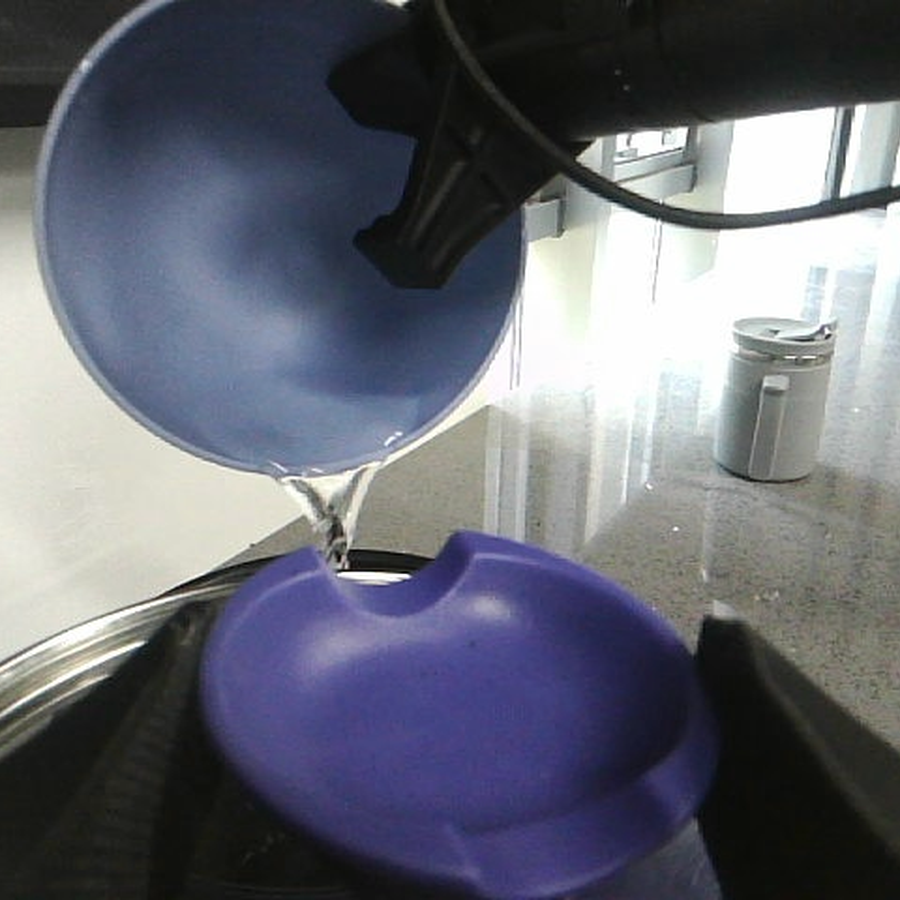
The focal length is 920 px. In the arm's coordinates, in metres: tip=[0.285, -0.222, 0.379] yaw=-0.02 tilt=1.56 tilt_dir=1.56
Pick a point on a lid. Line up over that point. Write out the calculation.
Lid: at (447, 732)
Going straight down, the gripper lands at: (463, 693)
Error right in the picture ≈ -0.002 m
Error up in the picture ≈ -0.006 m
Picture right, in the arm's axes = (cos(yaw), sin(yaw)) = (cos(-0.02), sin(-0.02)) = (1.000, -0.020)
Picture up, in the arm's axes = (-sin(yaw), cos(yaw)) = (0.020, 1.000)
Move = error right × picture right + error up × picture up = -0.002 × (1.000, -0.020) + (-0.006) × (0.020, 1.000) = (-0.002, -0.006) m
New position = tip + move = (0.285, -0.222) + (-0.002, -0.006) = (0.283, -0.228) m
Distance to move = √((-0.002)² + (-0.006)²) = 0.006 m
Lined up before moving (within 0.02 m)? 0.006 < 0.02, so yes
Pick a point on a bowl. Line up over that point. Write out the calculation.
Bowl: at (240, 244)
Going straight down, the gripper lands at: (463, 693)
Error right in the picture ≈ -0.072 m
Error up in the picture ≈ 0.210 m
Picture right, in the arm's axes = (cos(yaw), sin(yaw)) = (cos(-0.02), sin(-0.02)) = (1.000, -0.020)
Picture up, in the arm's axes = (-sin(yaw), cos(yaw)) = (0.020, 1.000)
Move = error right × picture right + error up × picture up = -0.072 × (1.000, -0.020) + 0.210 × (0.020, 1.000) = (-0.068, 0.211) m
New position = tip + move = (0.285, -0.222) + (-0.068, 0.211) = (0.217, -0.011) m
Distance to move = √((-0.068)² + 0.211²) = 0.222 m
Lined up before moving (within 0.02 m)? 0.222 ≥ 0.02, so no
